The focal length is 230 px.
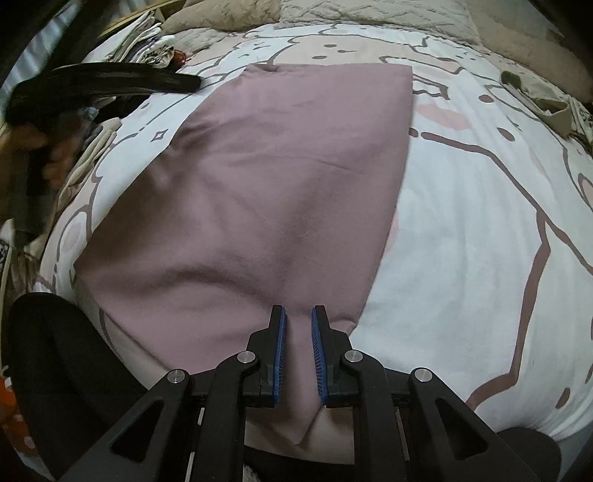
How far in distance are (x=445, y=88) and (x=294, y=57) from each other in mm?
245

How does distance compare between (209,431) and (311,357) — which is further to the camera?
(311,357)

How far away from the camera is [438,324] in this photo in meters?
0.098

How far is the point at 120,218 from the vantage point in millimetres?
156

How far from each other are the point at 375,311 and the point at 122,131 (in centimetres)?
48.7

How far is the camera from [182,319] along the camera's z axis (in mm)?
118

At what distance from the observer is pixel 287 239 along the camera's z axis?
12.7 centimetres

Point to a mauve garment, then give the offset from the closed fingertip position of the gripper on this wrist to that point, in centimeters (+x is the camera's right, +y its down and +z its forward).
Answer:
(281, 193), offset (-1.1, -7.4, 1.1)

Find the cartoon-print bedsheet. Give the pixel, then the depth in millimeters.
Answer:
(481, 230), 113 millimeters

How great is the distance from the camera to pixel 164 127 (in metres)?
0.241

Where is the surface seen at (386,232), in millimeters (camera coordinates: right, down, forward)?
(50, -12, 124)

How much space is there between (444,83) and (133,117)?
54.9 cm

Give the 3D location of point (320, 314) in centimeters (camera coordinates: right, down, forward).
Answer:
(1.0, 2.8, 10.3)

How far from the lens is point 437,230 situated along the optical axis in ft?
0.390

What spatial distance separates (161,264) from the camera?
0.436ft

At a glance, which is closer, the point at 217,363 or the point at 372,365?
the point at 372,365

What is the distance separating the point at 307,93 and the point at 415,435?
0.858ft

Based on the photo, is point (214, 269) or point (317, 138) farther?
point (317, 138)

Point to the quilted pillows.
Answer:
(370, 14)

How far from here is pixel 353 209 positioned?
0.131m
